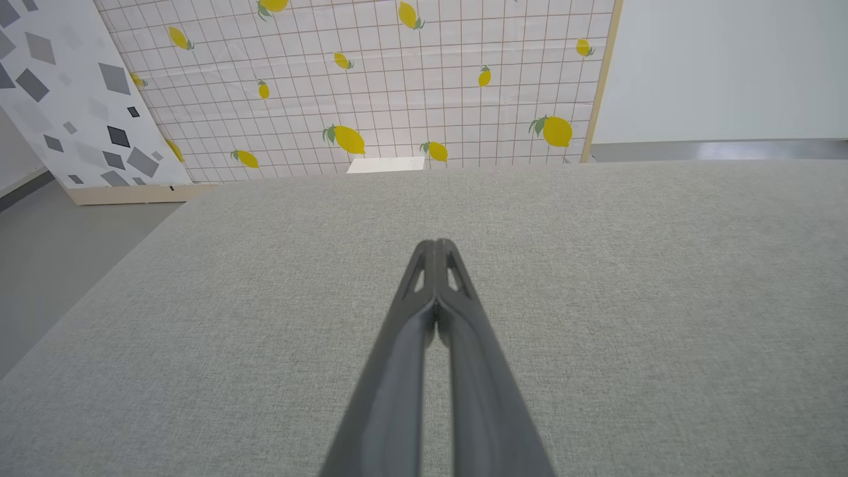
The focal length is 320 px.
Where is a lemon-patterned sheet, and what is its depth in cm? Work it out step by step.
Pixel: (293, 87)
Endpoints: (140, 91), (596, 91)
Size in the image = 596 - 140 = 456 px
True size ≈ 127.3 cm
Depth = focal length * true size / size in the image = 320 * 127.3 / 456 = 89.3 cm
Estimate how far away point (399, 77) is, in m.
0.837
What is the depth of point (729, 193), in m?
0.344
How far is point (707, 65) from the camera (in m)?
0.907
